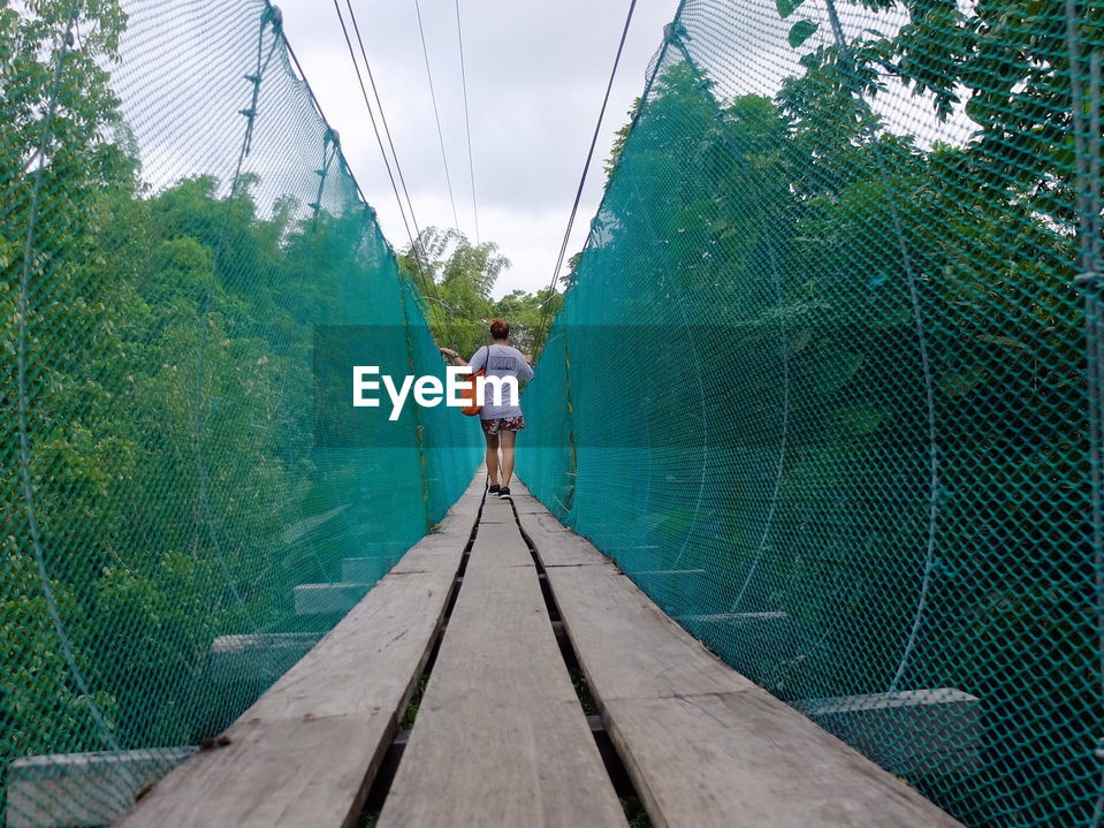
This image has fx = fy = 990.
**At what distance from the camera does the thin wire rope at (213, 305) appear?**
About 11.7 feet from the camera.

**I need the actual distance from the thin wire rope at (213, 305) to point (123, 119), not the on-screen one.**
About 2.6 feet, straight-line.

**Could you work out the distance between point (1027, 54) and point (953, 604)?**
My estimate is 4.4 feet.

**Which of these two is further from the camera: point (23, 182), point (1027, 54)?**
Point (23, 182) sits farther back.

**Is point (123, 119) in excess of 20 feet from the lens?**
nope

